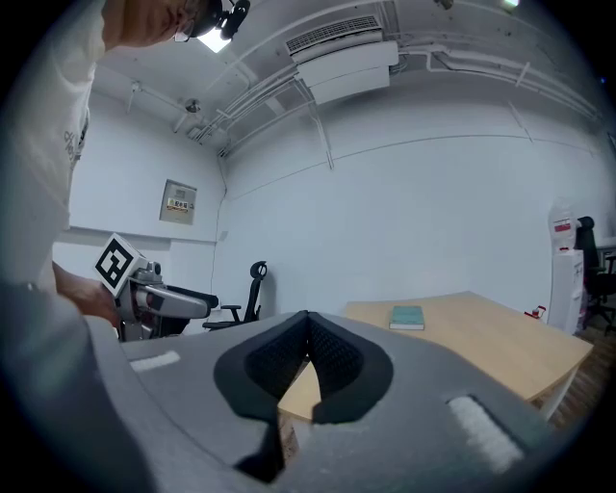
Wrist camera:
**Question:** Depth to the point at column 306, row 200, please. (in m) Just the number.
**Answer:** 1.44

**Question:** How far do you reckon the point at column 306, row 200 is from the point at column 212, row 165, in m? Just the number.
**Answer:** 1.74

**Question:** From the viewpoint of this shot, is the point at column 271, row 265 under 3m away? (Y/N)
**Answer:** Y

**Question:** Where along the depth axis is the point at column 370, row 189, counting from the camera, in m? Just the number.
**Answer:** 1.18

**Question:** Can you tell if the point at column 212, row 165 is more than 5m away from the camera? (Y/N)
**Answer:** N

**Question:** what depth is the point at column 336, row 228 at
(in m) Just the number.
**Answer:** 1.28

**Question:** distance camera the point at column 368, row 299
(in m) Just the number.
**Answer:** 1.11

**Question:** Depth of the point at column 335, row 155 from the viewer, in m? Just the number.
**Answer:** 1.34

